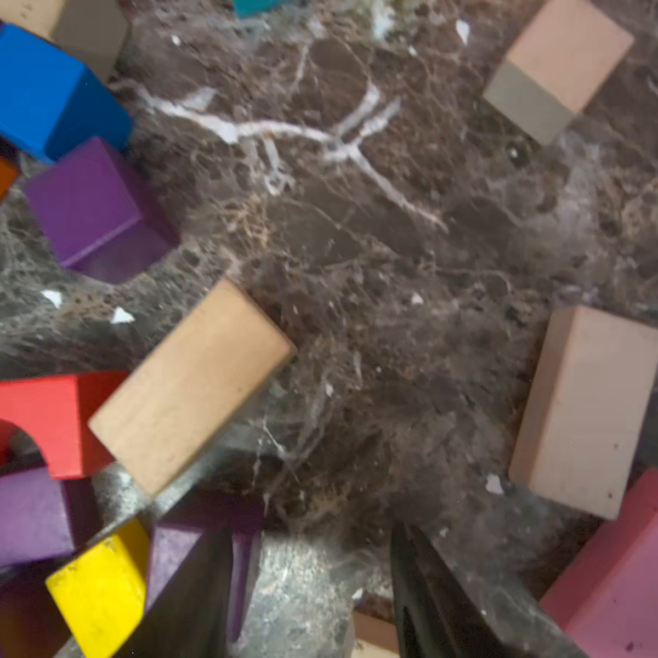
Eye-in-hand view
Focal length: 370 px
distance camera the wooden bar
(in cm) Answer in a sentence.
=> It's 11.9cm away.
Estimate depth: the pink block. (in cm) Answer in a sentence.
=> I'd say 11.6cm.
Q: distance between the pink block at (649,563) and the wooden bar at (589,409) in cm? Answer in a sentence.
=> My estimate is 4.8cm.
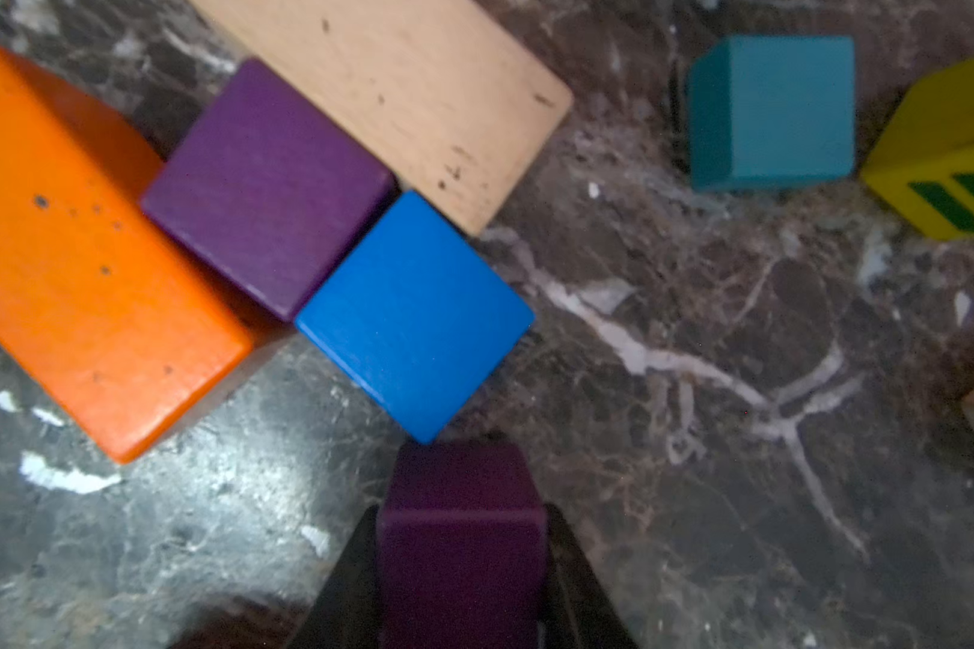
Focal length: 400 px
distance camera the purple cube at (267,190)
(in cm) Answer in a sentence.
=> It's 6.6cm away.
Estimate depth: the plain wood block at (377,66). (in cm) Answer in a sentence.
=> I'd say 6.7cm.
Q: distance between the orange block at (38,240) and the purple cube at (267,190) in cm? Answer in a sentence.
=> My estimate is 3.6cm.
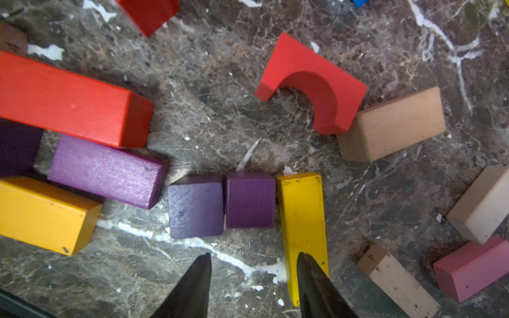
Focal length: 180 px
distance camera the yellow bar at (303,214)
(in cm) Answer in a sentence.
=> It's 12.7cm away.
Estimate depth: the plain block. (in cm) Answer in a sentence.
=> I'd say 11.4cm.
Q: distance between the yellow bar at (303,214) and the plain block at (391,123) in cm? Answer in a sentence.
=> My estimate is 7.9cm.
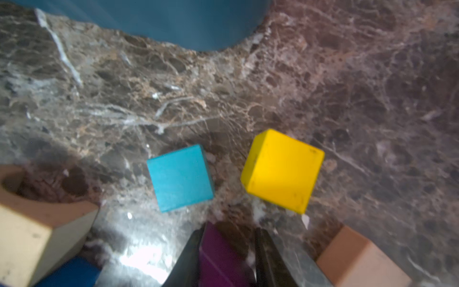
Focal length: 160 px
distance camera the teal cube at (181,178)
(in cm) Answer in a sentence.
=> It's 8.7cm away.
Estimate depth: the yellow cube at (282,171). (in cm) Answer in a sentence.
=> I'd say 7.4cm.
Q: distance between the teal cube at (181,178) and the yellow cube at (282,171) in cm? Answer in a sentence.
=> My estimate is 5.2cm.
